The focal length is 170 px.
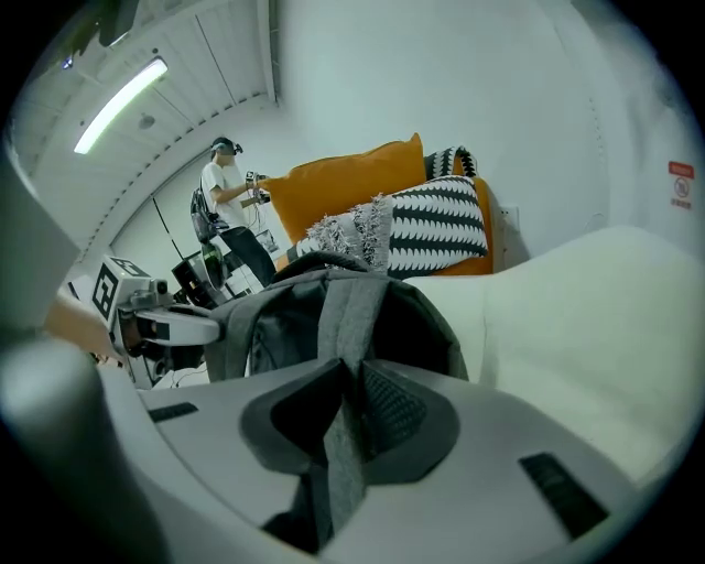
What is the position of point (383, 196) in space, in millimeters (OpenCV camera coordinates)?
(78, -190, 369)

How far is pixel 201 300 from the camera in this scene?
2190 millimetres

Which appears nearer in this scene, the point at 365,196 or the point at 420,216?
the point at 420,216

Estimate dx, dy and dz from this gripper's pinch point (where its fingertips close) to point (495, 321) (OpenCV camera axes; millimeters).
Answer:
(149, -8, 23)

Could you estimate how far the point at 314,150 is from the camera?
1.780m

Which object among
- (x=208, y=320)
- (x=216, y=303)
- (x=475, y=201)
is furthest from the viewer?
(x=216, y=303)

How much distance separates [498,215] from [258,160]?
10.330ft

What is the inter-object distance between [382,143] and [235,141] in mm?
2822

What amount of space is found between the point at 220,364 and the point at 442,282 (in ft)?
0.914

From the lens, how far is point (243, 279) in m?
2.546

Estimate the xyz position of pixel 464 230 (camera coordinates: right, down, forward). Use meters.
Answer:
(0.288, -0.115, 0.366)

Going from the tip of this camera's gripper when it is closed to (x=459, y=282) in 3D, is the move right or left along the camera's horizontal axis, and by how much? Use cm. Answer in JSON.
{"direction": "right", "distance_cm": 13.5}

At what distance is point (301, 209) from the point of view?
1.303 feet

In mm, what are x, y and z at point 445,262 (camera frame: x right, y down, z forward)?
(230, -32, 371)

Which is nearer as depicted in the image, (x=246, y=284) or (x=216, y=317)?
(x=216, y=317)

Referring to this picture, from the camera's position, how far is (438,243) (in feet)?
1.179

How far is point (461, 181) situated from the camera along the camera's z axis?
14.89 inches

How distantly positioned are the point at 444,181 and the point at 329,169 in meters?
0.310

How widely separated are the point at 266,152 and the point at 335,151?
5.504 ft

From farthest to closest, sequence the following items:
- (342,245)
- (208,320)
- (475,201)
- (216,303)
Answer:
(216,303) > (475,201) > (342,245) > (208,320)

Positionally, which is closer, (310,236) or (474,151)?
(310,236)

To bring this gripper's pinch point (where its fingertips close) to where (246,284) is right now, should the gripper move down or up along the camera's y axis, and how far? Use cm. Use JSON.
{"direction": "down", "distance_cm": 10.2}

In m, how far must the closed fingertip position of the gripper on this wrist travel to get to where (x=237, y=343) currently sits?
0.115

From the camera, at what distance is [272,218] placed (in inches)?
99.21

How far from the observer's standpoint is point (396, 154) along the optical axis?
1.405ft

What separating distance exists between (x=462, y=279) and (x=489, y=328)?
0.222 feet

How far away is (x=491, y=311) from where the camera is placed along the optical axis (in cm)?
13.6
